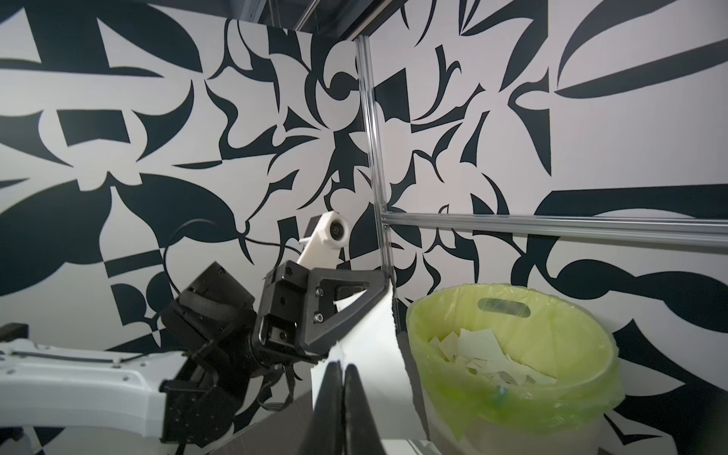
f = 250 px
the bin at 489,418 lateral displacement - right by 15.9cm
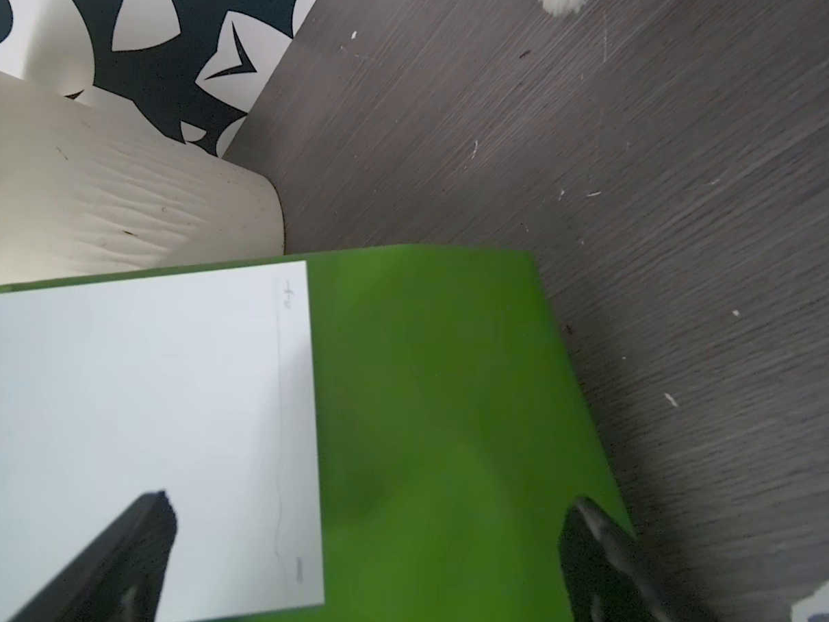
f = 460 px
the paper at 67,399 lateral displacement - left by 10.0cm
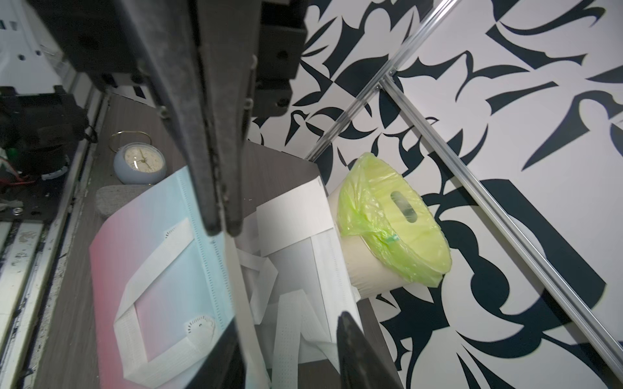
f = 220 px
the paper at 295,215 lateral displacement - left by 1.0cm
